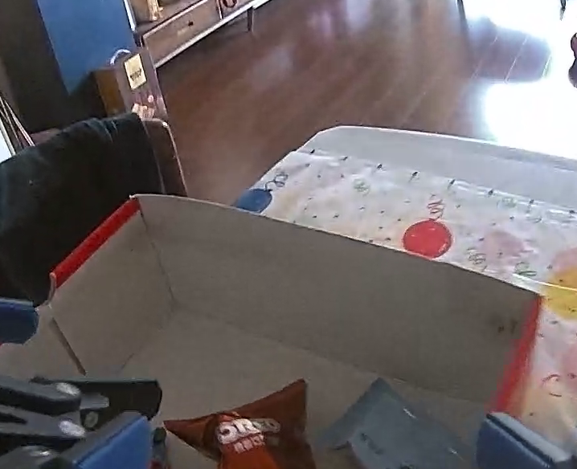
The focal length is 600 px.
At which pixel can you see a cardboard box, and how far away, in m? 330,290, 0.363 m
